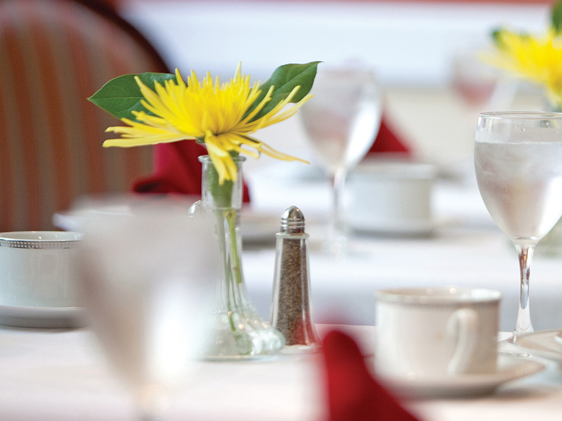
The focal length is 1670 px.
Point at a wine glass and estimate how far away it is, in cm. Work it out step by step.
Location: (525, 180)
Opposite edges: (523, 331), (525, 113)
Apparent size = sqrt((525 - 523)**2 + (331 - 113)**2) = 218 px
Real size ~ 17.6 cm
Distance = focal length * real size / apparent size = 1670 * 17.6 / 218 = 134.8 cm
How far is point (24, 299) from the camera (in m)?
1.394
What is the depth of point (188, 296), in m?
0.942
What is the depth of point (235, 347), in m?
1.281
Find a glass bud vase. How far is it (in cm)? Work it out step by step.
Location: (231, 287)
Opposite edges: (206, 155), (244, 358)
Apparent size = sqrt((244 - 206)**2 + (358 - 155)**2) = 207 px
Real size ~ 15.9 cm
Distance = focal length * real size / apparent size = 1670 * 15.9 / 207 = 128.3 cm
